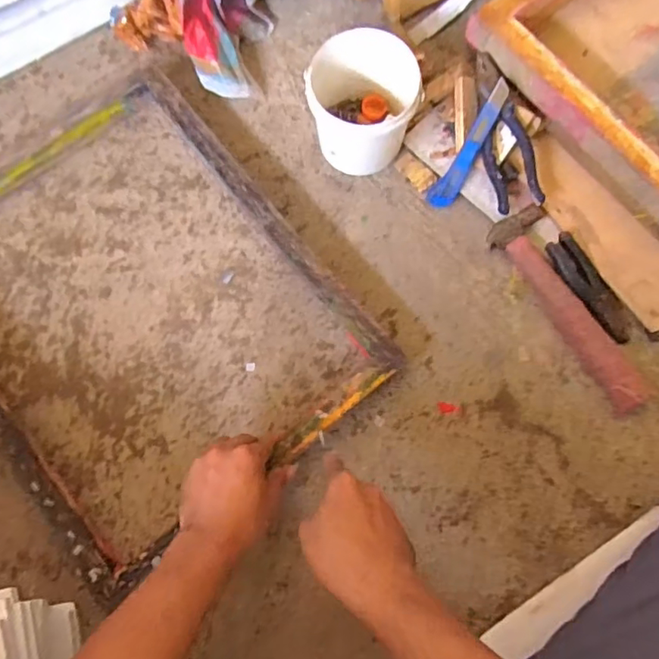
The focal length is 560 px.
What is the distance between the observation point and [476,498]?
617 mm

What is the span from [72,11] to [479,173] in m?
0.542

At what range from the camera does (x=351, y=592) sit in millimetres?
406

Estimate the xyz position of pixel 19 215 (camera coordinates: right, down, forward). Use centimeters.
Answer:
(-37.5, -13.8, 68.5)

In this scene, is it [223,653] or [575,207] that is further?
[575,207]

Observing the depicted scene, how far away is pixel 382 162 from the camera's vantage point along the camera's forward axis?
68.6cm

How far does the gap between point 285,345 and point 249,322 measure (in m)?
0.051

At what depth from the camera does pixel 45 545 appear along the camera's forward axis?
59.9 cm

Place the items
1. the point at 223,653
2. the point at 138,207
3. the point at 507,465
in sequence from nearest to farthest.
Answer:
1. the point at 223,653
2. the point at 507,465
3. the point at 138,207

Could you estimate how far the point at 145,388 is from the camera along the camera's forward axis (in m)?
0.642

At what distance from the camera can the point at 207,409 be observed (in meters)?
0.639

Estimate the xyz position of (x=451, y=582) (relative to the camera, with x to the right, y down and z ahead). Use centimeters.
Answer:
(13.1, 27.2, 59.6)

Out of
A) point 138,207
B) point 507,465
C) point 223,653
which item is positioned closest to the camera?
point 223,653

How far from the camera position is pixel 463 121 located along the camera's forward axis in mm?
673

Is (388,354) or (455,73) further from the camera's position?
(455,73)

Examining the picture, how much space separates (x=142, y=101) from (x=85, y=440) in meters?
0.424

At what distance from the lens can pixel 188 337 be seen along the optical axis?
0.659m

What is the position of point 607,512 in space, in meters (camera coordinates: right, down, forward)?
(0.308, 0.202, 0.608)

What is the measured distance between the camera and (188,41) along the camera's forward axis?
679 millimetres

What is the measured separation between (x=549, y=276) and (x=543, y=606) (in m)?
0.352

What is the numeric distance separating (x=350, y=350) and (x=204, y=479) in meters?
0.229

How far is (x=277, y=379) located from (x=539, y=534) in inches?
13.31
